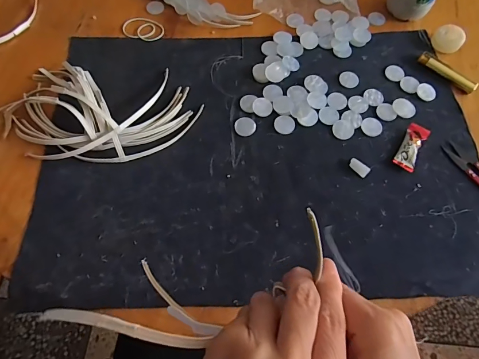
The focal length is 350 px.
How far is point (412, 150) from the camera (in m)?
0.41
